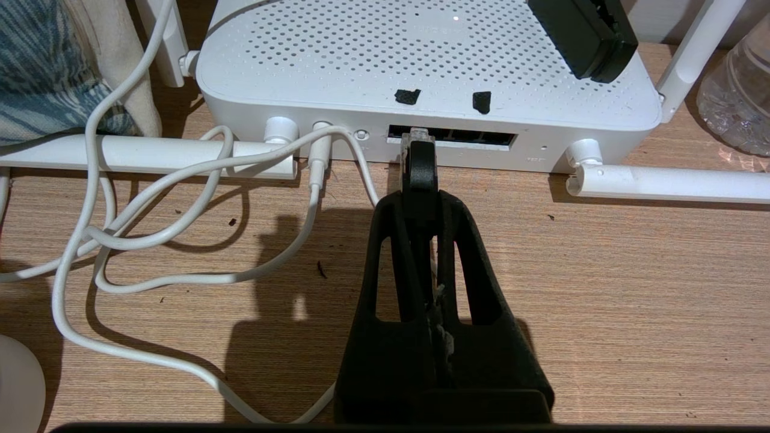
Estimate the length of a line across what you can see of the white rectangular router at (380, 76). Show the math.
Actual size ≈ 19.8 cm
Endpoints: (196, 65), (657, 93)
Apparent size = √((657 − 196)² + (93 − 65)²) = 462 px
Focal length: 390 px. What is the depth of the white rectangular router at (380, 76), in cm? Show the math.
Distance = focal length × actual size ÷ apparent size = 390 × 19.8 ÷ 462 = 16.7 cm
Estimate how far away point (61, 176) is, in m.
0.165
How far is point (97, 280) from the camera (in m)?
0.143
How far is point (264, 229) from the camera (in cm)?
16.3
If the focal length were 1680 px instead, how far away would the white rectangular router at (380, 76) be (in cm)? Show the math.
Distance = focal length × actual size ÷ apparent size = 1680 × 19.8 ÷ 462 = 72.0 cm
